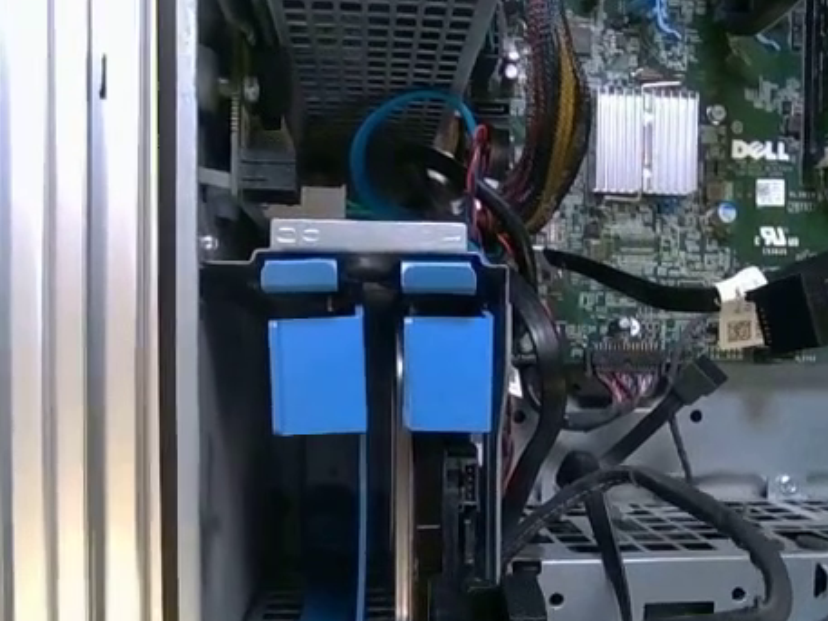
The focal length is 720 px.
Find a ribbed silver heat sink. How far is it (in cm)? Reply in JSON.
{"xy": [645, 140], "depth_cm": 29.5}
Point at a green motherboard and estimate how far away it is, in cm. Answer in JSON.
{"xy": [696, 214], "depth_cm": 30.5}
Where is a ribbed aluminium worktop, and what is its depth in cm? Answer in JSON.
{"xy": [9, 379], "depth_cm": 30.3}
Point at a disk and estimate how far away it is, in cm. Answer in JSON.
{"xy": [446, 375], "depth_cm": 16.3}
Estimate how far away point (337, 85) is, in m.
0.208
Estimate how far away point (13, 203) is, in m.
0.300
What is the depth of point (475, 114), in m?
0.287
